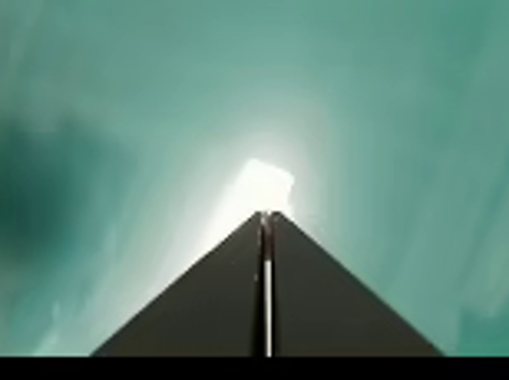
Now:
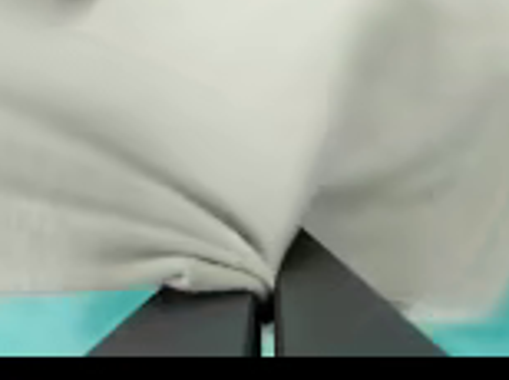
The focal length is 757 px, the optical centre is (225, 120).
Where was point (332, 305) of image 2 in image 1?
on the gripper
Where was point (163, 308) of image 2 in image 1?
on the gripper
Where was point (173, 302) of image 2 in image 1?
on the gripper
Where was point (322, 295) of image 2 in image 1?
on the gripper
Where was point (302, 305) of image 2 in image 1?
on the gripper
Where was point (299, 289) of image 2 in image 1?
on the gripper
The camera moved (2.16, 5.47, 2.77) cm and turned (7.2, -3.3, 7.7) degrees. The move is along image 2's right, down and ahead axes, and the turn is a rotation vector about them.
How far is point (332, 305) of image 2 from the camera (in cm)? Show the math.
Same point in image 1: it moves with the camera, so can't triangulate
Depth by eye: about 12.0 cm
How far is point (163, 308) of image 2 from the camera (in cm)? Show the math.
Same point in image 1: it moves with the camera, so can't triangulate
Depth by eye: about 11.8 cm
